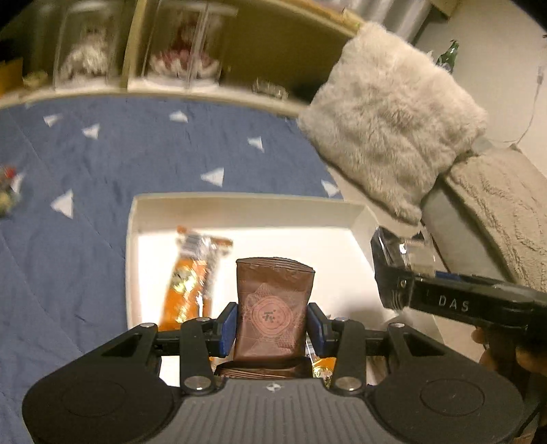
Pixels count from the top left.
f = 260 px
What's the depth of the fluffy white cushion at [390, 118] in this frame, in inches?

Approximately 16.2 inches.

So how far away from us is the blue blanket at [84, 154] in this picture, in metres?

Approximately 0.276 metres.

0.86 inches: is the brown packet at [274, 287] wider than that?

Yes.

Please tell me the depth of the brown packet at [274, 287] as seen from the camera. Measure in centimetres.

Approximately 14.0 centimetres.

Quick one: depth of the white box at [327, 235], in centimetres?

Approximately 37.5 centimetres.

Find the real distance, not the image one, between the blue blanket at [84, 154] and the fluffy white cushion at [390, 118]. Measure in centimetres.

Approximately 53.5 centimetres.

